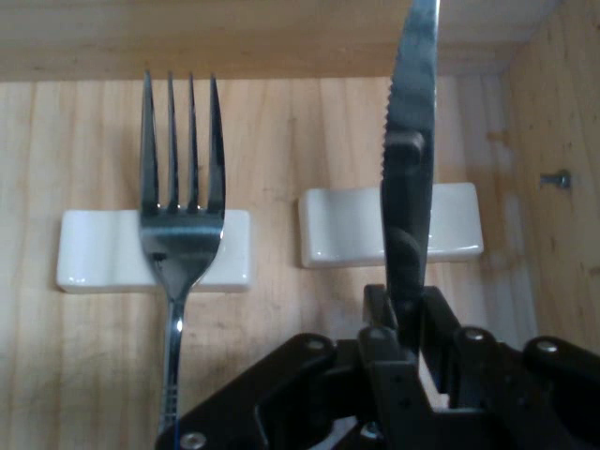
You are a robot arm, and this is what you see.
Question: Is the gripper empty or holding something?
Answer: The gripper is holding a knife.

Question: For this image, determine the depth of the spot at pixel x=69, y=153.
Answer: Around 24.7 cm.

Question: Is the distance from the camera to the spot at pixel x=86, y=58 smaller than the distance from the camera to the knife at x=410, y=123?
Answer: No.

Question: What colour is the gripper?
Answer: The gripper is black.

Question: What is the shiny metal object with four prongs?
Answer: It is a fork.

